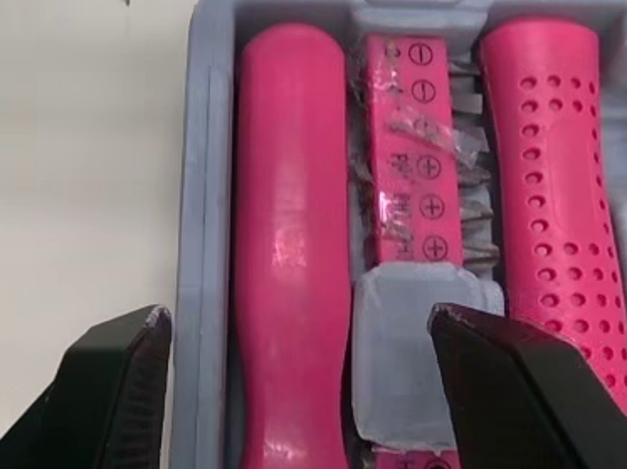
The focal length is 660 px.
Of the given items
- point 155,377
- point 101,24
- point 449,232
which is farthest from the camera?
point 101,24

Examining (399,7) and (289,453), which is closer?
(289,453)

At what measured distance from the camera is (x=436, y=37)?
131 millimetres

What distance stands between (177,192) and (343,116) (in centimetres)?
3.9

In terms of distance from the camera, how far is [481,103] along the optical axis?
0.14m

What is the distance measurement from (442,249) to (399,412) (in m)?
0.03

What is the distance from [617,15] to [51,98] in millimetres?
117

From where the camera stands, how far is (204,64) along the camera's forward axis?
121mm

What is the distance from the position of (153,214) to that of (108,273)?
1.5 centimetres

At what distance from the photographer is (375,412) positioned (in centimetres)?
11.0

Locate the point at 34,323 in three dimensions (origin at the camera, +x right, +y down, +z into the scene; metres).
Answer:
(-0.056, 0.018, 0.127)

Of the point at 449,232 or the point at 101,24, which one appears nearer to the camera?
the point at 449,232

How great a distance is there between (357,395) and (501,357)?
3.5cm

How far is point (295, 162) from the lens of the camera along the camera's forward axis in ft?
0.38

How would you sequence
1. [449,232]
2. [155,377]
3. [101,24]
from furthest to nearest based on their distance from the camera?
[101,24] > [449,232] > [155,377]

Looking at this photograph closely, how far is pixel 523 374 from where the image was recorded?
0.07 meters

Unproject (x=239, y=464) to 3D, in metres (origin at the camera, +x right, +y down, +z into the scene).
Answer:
(-0.012, 0.038, 0.107)

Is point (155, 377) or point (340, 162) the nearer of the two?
point (155, 377)

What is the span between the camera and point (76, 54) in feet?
0.47

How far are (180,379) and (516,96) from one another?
8.1 cm

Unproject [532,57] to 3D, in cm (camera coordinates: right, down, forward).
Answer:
(4.1, -3.3, 13.0)

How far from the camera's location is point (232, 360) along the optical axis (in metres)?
0.11

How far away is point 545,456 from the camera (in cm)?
6.8
